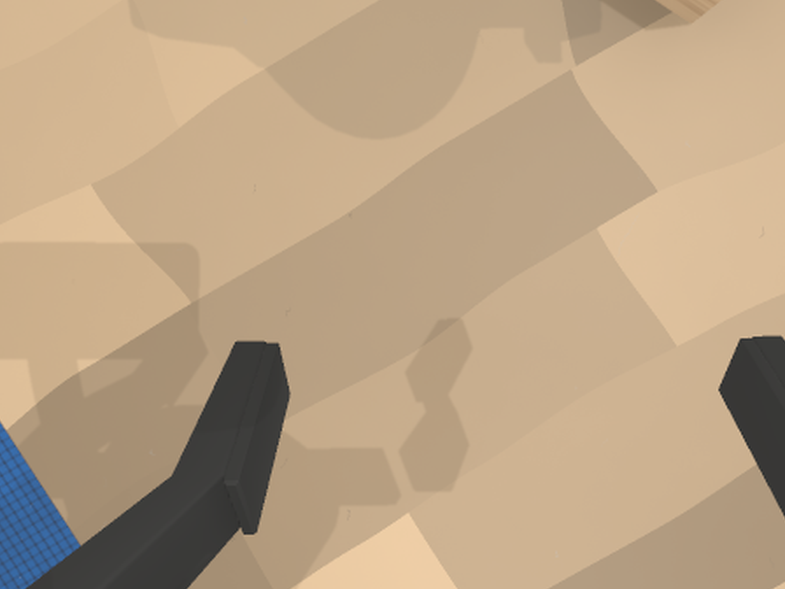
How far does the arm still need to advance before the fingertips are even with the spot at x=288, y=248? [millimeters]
Roughly 97 millimeters ahead of the tips.
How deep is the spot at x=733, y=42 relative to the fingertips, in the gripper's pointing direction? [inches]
Approximately 5.5 inches.
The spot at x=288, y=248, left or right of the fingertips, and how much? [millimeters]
About 66 millimeters to the left.
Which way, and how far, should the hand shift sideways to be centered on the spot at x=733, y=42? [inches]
3.8 inches to the right to line up with the spot at x=733, y=42.
